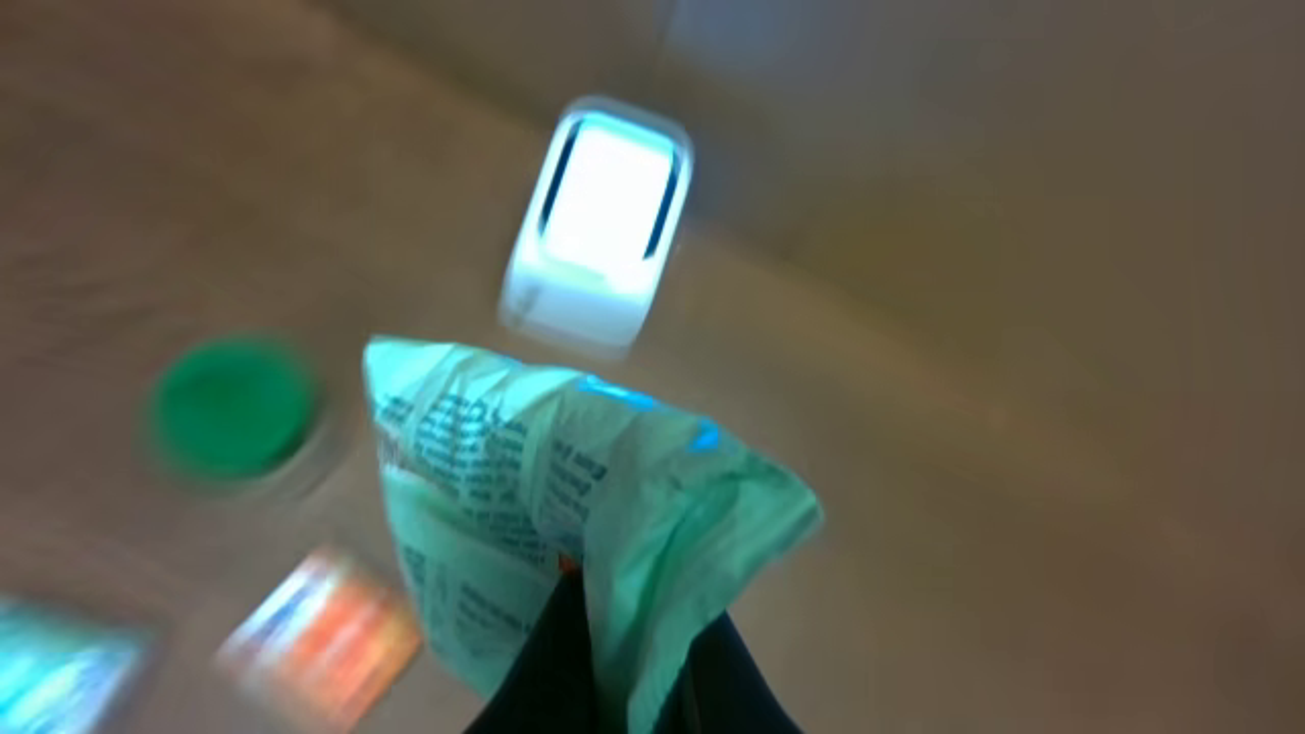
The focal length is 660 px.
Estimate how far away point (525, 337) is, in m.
0.44
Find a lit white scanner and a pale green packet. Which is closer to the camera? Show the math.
Lit white scanner: pixel (598, 215), depth ≈ 40.1 cm
Pale green packet: pixel (582, 500), depth ≈ 8.6 cm
Comparison: 8.6 < 40.1
Closer: pale green packet
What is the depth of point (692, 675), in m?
0.07
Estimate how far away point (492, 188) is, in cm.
47.3
